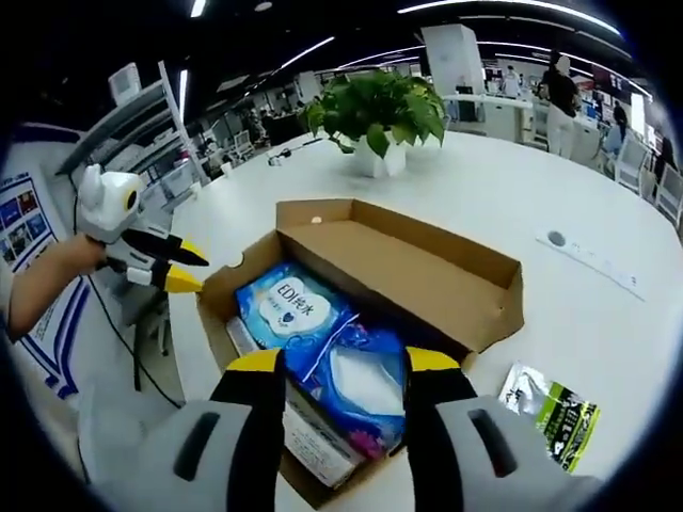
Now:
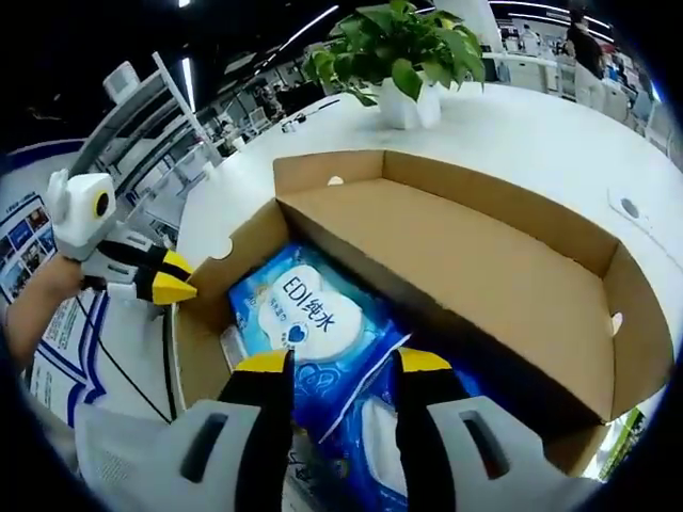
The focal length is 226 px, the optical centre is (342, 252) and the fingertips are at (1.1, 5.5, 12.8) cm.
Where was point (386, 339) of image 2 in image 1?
[344, 317]
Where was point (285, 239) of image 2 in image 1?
[279, 259]
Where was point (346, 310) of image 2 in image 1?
[320, 303]
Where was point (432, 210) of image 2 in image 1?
[383, 244]
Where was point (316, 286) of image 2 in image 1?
[301, 290]
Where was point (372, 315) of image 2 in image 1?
[337, 305]
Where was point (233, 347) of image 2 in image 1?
[237, 331]
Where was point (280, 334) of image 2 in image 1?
[276, 318]
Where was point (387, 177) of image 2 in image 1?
[354, 219]
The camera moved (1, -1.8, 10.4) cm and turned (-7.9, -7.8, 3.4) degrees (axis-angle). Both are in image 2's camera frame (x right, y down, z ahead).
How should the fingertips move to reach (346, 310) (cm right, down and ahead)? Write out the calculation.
Same point in image 1: (320, 303)
Lens distortion: small
With the camera's turn undone = (320, 303) rotated by (7.9, 7.8, -3.4) degrees = (353, 271)
Shift in y = 271 - 310 = -39 px
Pixels from centre = 271 - 252 = 19 px
Depth = (focal length * move down - pixels from centre * move ahead) / shift = (226 * (-1.8) - 19 * 10.4) / (-39) = (-406.8 - 197.6) / (-39) = -604.4 / (-39) = 15.5 cm
Right of the camera = (x - centre x) * depth / focal length = (346 - 342) * 15.5 / 226 = 0.3 cm
Down from the camera = (y - centre y) * depth / focal length = (310 - 252) * 15.5 / 226 = 4.0 cm
Offset = (right, down, depth) - fingertips = (0.3, 4.0, 15.5) - (1.1, 5.5, 12.8) = (-0.8, -1.5, 2.7) cm
Between the fingers? no
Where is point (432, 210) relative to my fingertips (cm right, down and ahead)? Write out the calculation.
Same point in image 1: (383, 244)
Lens distortion: too large to triangulate
Depth by eye: about 18.8 cm
Right of the camera: about 8.1 cm
Down from the camera: about -3.7 cm
Offset = (right, down, depth) - fingertips = (8.1, -3.7, 18.8) - (1.1, 5.5, 12.8) = (7.0, -9.2, 6.0) cm
Between the fingers? no
